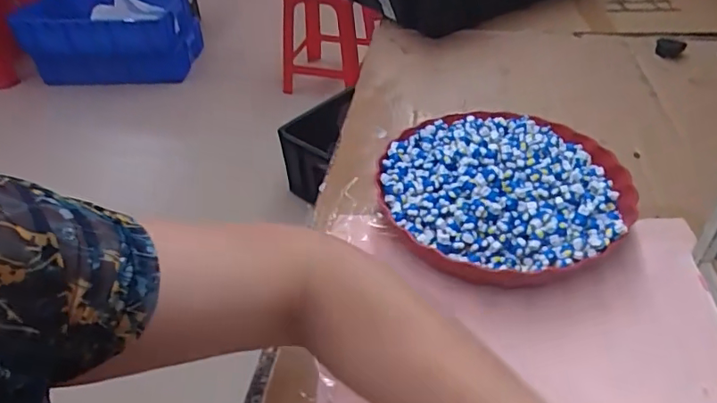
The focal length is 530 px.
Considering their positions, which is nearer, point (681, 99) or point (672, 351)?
point (672, 351)

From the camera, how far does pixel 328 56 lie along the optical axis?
9.368ft

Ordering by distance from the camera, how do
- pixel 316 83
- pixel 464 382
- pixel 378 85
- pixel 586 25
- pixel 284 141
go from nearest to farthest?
pixel 464 382 < pixel 378 85 < pixel 586 25 < pixel 284 141 < pixel 316 83

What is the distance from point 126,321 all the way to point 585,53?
32.26 inches

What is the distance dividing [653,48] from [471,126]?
466mm

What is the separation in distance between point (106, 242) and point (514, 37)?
799mm

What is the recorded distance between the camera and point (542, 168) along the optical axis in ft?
1.679

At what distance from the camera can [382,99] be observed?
770 mm

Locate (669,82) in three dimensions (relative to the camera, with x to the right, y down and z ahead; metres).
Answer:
(0.495, -0.190, 0.849)

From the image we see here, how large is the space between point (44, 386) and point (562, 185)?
0.434 meters

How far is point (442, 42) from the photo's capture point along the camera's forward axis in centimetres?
90.1

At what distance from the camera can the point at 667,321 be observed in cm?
45.2

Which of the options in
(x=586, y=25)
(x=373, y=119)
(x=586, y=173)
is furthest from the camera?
(x=586, y=25)

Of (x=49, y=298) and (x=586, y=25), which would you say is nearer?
(x=49, y=298)

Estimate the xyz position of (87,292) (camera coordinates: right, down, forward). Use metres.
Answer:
(-0.118, 0.040, 0.232)

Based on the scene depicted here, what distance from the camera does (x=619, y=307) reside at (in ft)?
1.508

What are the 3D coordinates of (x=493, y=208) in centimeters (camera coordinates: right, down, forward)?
(12.2, 0.6, 48.0)

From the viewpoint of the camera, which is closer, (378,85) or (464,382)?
(464,382)

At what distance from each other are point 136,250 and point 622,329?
38.4cm

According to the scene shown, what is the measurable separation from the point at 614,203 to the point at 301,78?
212.3 cm

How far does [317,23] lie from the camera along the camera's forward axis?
2.642 m

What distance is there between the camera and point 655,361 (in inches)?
16.49

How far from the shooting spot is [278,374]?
1.399 ft
